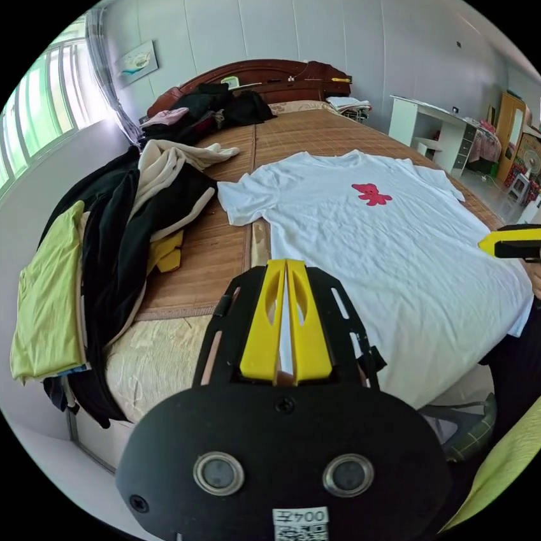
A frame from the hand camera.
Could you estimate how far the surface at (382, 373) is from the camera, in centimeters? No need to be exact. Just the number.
17

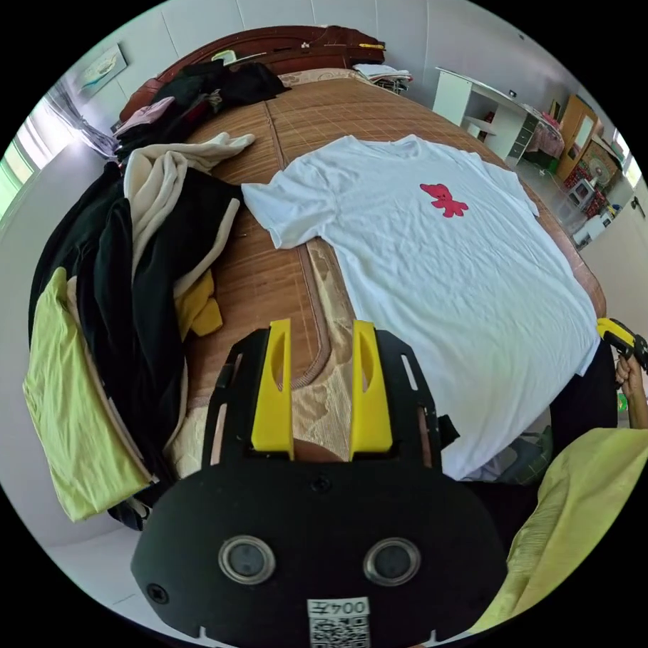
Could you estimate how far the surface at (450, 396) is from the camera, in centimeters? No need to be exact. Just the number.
22

